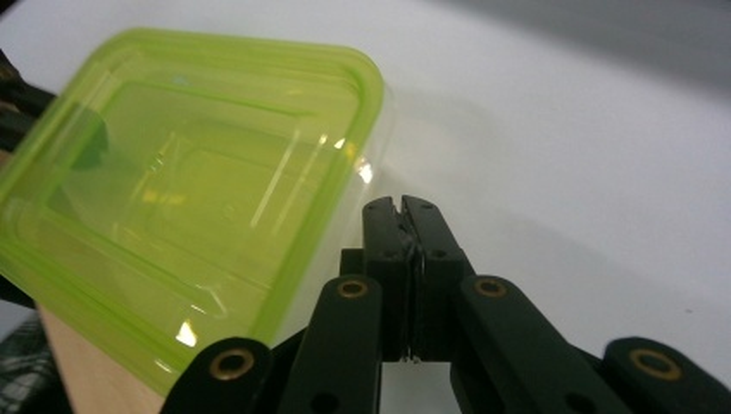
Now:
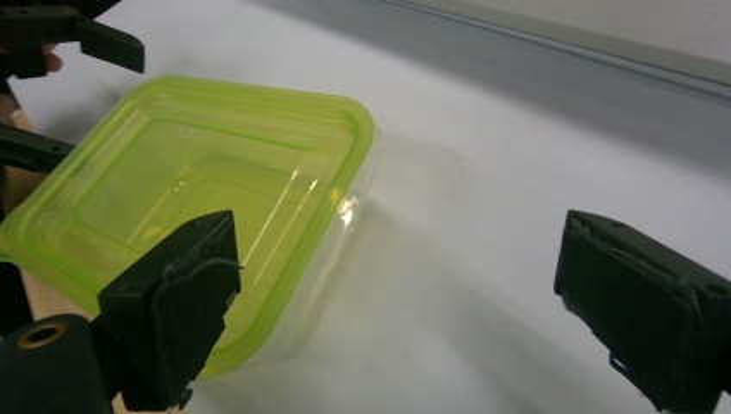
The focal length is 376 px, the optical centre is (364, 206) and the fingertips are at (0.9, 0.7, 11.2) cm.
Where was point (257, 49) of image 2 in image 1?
out of view
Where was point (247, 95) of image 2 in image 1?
[230, 46]
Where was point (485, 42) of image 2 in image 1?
out of view
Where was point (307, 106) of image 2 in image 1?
[303, 58]
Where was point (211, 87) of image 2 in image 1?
[186, 37]
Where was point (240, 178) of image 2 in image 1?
[232, 144]
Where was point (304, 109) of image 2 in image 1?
[299, 62]
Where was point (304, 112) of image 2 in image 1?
[299, 66]
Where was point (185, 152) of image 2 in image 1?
[165, 115]
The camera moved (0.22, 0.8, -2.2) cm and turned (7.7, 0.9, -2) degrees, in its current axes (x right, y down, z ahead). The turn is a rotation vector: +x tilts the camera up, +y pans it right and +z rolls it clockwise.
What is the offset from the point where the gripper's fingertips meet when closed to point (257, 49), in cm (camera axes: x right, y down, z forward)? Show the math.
In image 1: out of view, so can't triangulate
Depth by eye ~ 28.2 cm
Right of the camera = (x - centre x) * depth / focal length = (257 - 364) * 28.2 / 376 = -8.0 cm
Down from the camera = (y - centre y) * depth / focal length = (49 - 206) * 28.2 / 376 = -11.8 cm
From the fingertips = (right, down, depth) - fingertips = (-8.0, -11.8, 28.2) - (0.9, 0.7, 11.2) = (-8.9, -12.5, 17.0) cm
If I closed now, would that point be between the fingertips? no
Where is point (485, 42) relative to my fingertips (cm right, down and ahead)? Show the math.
In image 1: out of view, so can't triangulate
Depth by eye ~ 21.7 cm
Right of the camera = (x - centre x) * depth / focal length = (485 - 364) * 21.7 / 376 = 7.0 cm
Down from the camera = (y - centre y) * depth / focal length = (42 - 206) * 21.7 / 376 = -9.5 cm
From the fingertips = (right, down, depth) - fingertips = (7.0, -9.5, 21.7) - (0.9, 0.7, 11.2) = (6.1, -10.2, 10.5) cm
If I closed now, would that point be between the fingertips? no
